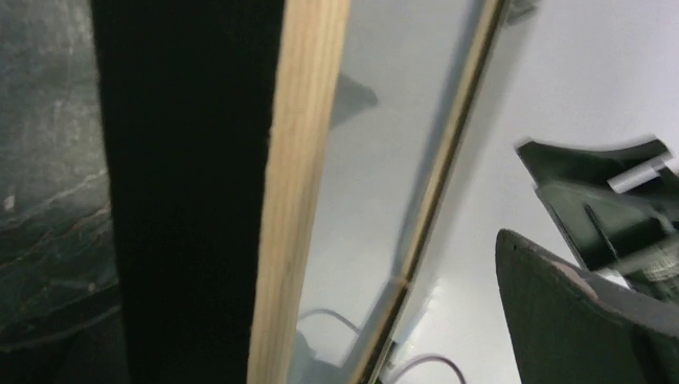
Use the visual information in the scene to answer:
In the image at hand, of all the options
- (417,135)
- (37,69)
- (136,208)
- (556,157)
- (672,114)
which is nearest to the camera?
(136,208)

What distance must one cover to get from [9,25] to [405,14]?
0.171m

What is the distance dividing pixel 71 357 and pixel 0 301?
0.126 feet

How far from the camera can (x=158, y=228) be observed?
0.173 ft

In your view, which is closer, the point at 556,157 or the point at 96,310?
the point at 96,310

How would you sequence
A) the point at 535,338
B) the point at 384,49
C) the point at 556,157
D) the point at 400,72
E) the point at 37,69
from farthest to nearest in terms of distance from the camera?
the point at 556,157 > the point at 400,72 > the point at 384,49 > the point at 535,338 > the point at 37,69

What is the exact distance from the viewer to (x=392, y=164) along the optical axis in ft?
0.958

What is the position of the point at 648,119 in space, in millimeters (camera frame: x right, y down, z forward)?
(437, -102, 606)

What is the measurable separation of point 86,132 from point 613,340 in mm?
108

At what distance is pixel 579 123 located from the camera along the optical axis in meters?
0.647

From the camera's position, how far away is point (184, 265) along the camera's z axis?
0.183 ft

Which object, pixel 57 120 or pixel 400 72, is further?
pixel 400 72

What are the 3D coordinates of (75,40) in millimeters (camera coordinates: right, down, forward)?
(-48, -28, 85)

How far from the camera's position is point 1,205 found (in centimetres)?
8.7

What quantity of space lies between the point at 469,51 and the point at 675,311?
0.940 feet

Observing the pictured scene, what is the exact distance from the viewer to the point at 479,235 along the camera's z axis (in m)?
0.758

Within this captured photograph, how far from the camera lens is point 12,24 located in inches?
2.98

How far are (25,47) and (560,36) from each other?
27.47 inches

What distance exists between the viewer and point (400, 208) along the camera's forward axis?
349 millimetres

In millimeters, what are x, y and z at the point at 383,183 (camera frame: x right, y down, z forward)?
(29, -5, 290)

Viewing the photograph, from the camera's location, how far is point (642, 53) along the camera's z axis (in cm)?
59.2

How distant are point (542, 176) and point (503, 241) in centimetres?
24.5

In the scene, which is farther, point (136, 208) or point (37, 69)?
point (37, 69)
